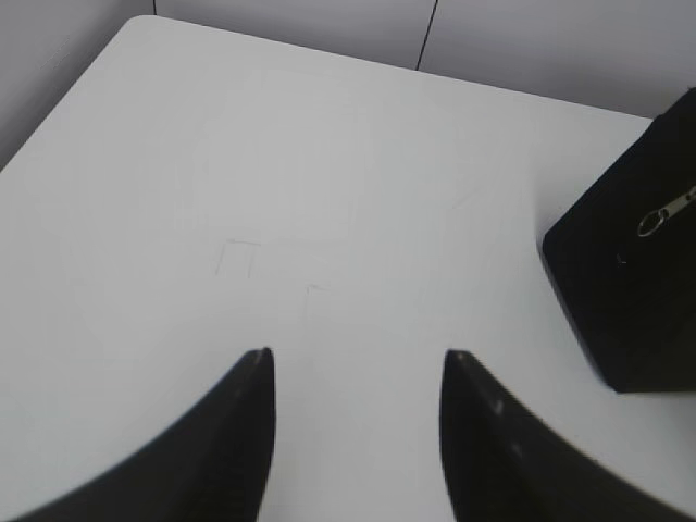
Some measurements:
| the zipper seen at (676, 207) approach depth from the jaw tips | 22.0 cm |
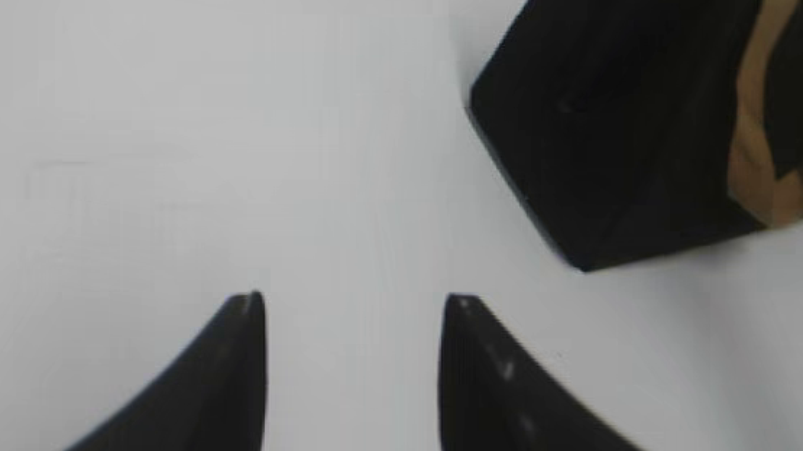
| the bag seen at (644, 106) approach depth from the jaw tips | 22.4 cm |
